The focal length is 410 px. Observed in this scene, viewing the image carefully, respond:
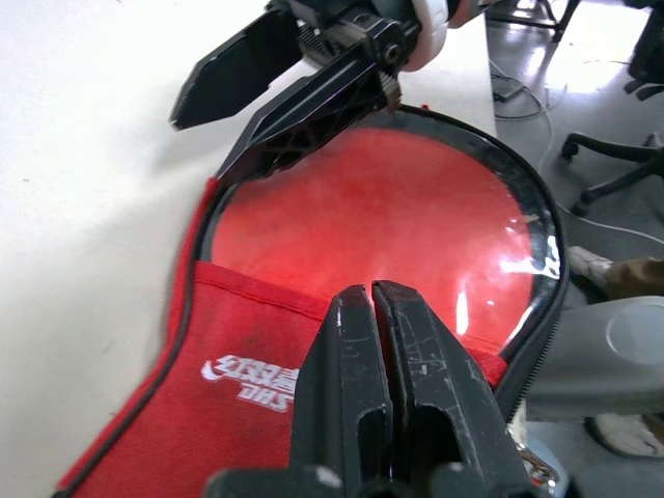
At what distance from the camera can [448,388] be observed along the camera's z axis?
62 mm

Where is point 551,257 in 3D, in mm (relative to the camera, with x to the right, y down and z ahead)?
(92, 3, 171)

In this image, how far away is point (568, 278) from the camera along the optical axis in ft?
0.539

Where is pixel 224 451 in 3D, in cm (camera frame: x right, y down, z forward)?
(-3.2, 5.9, 12.0)

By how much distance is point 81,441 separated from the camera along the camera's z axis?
13.8 cm

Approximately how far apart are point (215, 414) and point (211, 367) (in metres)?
0.017

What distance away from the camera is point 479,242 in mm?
180

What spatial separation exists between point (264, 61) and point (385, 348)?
165 millimetres

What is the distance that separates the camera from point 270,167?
0.558 ft

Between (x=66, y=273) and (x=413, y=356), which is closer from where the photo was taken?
(x=413, y=356)

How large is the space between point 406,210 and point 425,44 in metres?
0.072

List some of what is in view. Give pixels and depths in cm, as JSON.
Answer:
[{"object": "red logo fabric", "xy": [249, 374], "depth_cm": 13.6}]

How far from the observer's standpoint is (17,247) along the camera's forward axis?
182 millimetres

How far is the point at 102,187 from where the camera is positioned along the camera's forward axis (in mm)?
209

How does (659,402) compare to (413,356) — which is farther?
(659,402)

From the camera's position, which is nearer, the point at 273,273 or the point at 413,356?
the point at 413,356

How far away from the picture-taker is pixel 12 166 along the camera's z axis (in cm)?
21.2

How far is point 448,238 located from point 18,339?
181 mm
